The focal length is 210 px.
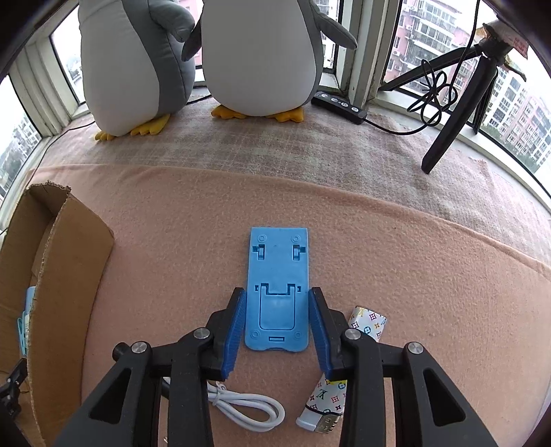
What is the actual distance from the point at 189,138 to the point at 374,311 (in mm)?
233

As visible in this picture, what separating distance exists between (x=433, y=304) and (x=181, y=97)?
32.6 cm

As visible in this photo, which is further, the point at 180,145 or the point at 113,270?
the point at 180,145

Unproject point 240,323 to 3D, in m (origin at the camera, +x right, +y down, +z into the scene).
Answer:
(-0.018, 0.043, 0.100)

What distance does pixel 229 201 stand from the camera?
158 millimetres

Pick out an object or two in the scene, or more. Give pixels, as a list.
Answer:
- tripod [469,101]

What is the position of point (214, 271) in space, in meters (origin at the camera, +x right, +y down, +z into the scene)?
(-0.041, 0.021, 0.134)

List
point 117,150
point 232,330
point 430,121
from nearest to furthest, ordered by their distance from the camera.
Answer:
point 232,330
point 430,121
point 117,150

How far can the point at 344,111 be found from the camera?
0.20 meters

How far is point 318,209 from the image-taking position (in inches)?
6.04

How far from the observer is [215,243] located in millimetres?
143

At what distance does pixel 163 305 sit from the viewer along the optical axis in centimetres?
12.4

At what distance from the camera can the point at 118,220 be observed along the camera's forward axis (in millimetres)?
153

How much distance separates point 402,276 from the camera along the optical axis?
130 mm

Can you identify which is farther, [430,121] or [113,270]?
[430,121]

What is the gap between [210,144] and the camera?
190 millimetres

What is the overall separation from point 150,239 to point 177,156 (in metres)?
0.09

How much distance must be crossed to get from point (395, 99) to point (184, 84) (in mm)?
276
